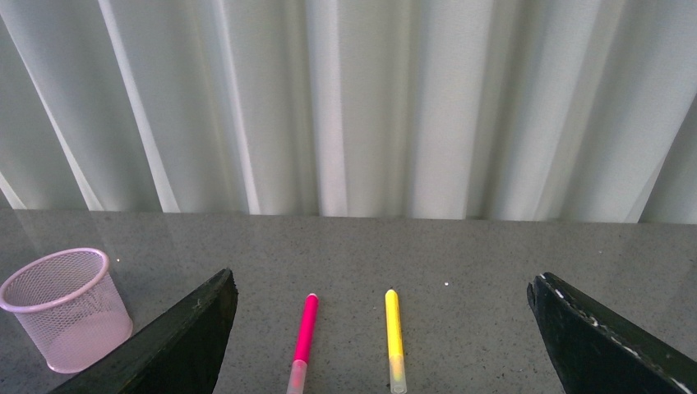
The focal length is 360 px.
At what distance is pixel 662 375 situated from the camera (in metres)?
0.063

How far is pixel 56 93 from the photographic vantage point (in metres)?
0.555

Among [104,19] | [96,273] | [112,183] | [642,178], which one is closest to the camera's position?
[96,273]

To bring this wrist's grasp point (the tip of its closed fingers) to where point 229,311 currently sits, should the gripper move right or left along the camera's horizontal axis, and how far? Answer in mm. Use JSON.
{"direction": "left", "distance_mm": 40}

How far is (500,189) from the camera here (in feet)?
2.096

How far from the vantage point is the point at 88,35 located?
1.804 ft

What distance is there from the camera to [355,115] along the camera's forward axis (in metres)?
0.550

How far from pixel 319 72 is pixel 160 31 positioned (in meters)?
0.243

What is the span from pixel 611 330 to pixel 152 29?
24.64 inches

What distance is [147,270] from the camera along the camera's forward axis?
0.532 m

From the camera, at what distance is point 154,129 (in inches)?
22.74

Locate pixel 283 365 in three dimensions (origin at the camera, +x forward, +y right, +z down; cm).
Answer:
(38.3, -7.2, 17.2)

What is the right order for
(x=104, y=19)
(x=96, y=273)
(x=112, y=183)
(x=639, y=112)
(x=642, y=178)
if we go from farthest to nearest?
(x=112, y=183)
(x=642, y=178)
(x=639, y=112)
(x=104, y=19)
(x=96, y=273)

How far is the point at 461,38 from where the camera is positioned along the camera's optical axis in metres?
0.479

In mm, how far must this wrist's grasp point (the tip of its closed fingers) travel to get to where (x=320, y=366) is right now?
320

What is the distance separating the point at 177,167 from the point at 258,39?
269 millimetres

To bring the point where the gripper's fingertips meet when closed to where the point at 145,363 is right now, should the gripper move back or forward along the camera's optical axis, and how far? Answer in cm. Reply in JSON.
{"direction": "back", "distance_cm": 3.7}

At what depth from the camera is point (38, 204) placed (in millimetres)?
719

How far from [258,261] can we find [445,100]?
1.216ft

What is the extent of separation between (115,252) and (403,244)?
46.4cm

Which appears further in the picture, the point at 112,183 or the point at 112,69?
the point at 112,183

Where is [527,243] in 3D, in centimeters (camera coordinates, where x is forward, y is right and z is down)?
(56.8, 28.3, 6.0)

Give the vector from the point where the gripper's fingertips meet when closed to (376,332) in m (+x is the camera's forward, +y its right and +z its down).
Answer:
(0.317, 0.023, 0.126)

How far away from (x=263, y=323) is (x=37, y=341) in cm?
22.2

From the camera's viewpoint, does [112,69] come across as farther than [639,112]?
Yes

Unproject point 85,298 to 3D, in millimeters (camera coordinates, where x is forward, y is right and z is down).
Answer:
(354, -264, 93)

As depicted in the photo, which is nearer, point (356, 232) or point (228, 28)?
point (228, 28)
